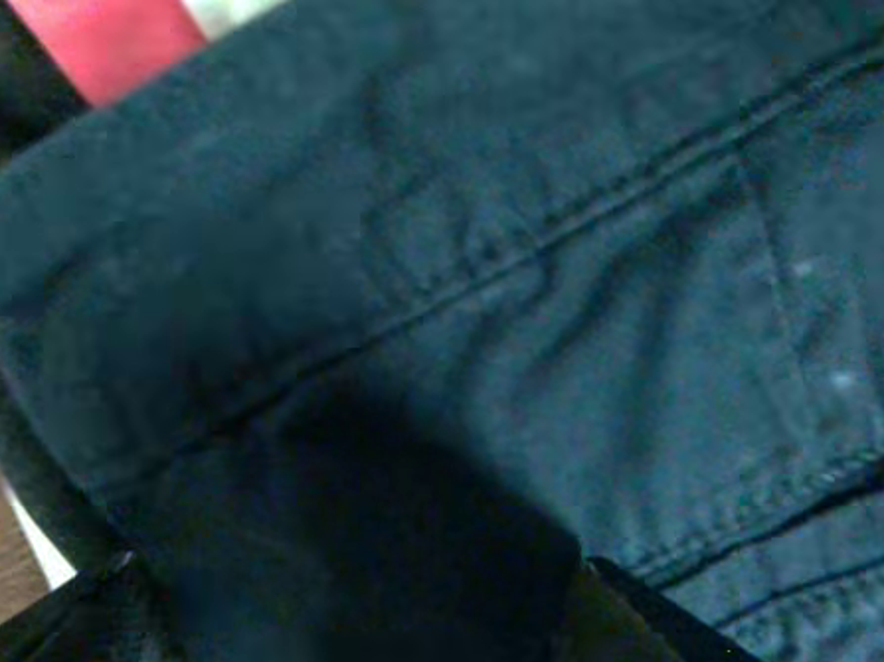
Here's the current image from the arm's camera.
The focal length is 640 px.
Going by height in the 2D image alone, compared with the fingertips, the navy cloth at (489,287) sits higher.
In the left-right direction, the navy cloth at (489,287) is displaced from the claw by 1.8 centimetres to the right.
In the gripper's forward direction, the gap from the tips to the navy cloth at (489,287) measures 1.1 centimetres.
